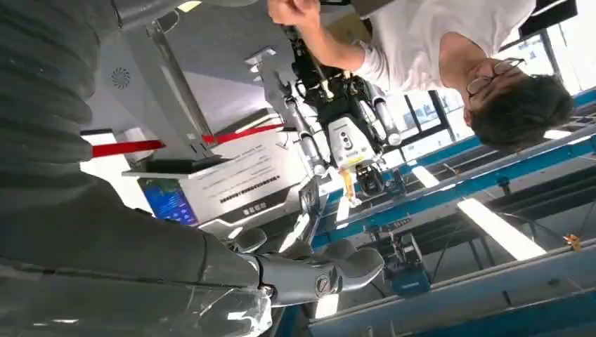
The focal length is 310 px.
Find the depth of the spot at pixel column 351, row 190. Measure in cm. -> The distance from the camera to the spot at pixel column 351, row 190 is 238 centimetres.
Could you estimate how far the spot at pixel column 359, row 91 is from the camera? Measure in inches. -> The range from the camera to the spot at pixel column 359, row 91 is 89 inches.
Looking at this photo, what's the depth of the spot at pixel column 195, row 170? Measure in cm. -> The depth of the spot at pixel column 195, row 170 is 129 centimetres.
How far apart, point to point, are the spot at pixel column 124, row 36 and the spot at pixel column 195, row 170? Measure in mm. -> A straight line from the spot at pixel column 124, row 36 to the spot at pixel column 195, row 170 would be 714 millimetres long.
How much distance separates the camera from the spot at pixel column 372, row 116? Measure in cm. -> Along the camera's viewing axis, the spot at pixel column 372, row 116 is 228 centimetres out.
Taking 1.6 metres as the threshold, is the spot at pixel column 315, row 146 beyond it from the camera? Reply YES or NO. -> YES
